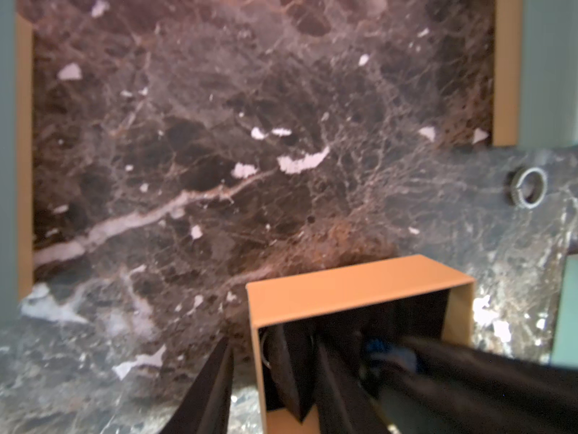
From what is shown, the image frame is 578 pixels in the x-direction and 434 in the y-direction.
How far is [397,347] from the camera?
0.273 ft

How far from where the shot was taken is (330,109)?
3.73 inches

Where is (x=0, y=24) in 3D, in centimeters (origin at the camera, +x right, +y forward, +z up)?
(-6.8, 5.1, 4.3)

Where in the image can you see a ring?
(530, 186)

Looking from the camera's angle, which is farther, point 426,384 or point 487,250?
point 487,250

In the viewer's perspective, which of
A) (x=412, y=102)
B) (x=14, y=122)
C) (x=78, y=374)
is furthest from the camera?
(x=412, y=102)

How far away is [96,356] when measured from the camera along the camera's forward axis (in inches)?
3.28

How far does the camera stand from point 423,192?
0.114 metres

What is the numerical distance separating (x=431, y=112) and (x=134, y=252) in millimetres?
129

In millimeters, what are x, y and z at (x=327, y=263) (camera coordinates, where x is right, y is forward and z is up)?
(16, 105, -18)

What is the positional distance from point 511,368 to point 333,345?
0.154 ft

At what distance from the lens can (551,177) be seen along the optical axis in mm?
136

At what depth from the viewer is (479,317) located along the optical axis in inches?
5.36

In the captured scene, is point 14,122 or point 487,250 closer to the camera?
point 14,122

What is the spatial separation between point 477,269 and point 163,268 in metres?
0.147

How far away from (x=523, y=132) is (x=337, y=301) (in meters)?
0.103

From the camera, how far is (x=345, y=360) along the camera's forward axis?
88 mm

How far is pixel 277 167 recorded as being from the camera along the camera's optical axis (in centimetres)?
9.2
